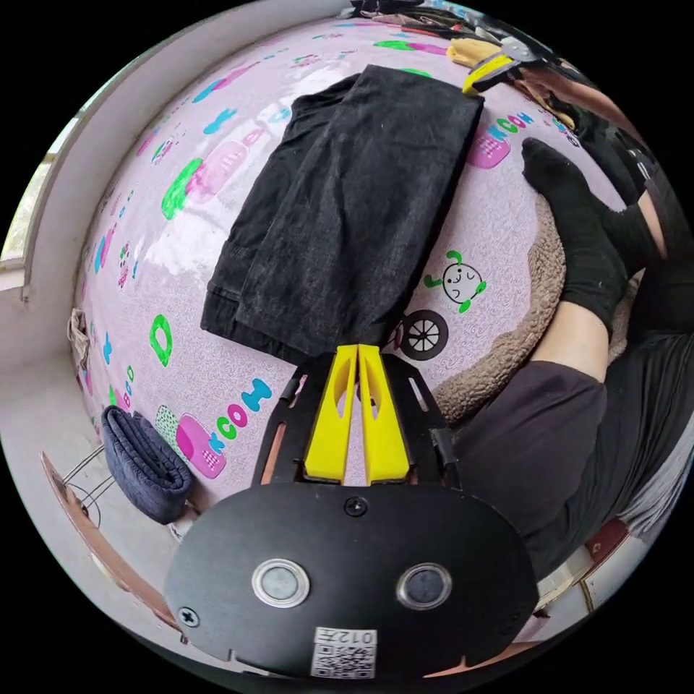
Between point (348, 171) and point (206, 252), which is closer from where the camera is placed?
point (348, 171)

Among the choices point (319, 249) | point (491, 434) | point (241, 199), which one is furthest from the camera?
point (241, 199)

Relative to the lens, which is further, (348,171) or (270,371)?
(270,371)

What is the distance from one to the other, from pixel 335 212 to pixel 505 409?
9.17 inches

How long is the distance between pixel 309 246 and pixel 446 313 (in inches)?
6.14

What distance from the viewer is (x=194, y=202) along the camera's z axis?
9.10 inches

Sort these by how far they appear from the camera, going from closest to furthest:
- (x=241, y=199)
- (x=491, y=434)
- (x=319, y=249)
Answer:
1. (x=491, y=434)
2. (x=319, y=249)
3. (x=241, y=199)

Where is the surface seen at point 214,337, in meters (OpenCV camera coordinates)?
(-0.193, -0.020, 0.254)

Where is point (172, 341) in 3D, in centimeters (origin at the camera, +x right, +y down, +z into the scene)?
(-30.5, -1.8, 27.3)

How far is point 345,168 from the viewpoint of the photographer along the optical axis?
0.16 metres

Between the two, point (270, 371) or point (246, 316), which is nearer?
point (246, 316)

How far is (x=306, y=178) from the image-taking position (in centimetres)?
16.5

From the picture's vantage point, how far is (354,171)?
163 millimetres

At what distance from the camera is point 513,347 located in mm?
152

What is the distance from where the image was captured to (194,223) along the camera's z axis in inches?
9.29

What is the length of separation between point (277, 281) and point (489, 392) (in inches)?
8.96

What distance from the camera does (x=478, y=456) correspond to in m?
0.13

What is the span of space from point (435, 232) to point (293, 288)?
0.16m

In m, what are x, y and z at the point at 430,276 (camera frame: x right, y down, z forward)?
(0.087, -0.081, 0.200)

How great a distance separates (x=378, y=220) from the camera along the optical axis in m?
0.17

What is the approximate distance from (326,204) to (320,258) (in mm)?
60

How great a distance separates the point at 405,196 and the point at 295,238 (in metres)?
0.12

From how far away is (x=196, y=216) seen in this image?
234mm
